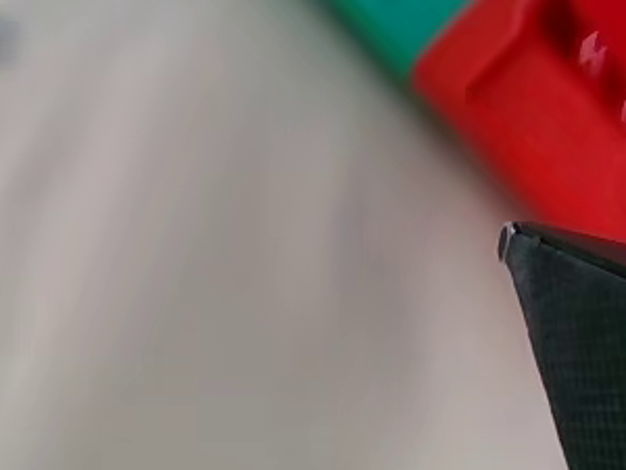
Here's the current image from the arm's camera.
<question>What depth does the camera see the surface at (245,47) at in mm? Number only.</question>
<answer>244</answer>
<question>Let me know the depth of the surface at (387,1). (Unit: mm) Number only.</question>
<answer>221</answer>
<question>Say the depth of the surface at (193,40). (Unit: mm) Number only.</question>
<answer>243</answer>
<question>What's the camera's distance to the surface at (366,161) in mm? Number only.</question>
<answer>224</answer>
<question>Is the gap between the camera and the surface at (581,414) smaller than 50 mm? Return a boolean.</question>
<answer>False</answer>
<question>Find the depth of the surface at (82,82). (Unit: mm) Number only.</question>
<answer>225</answer>
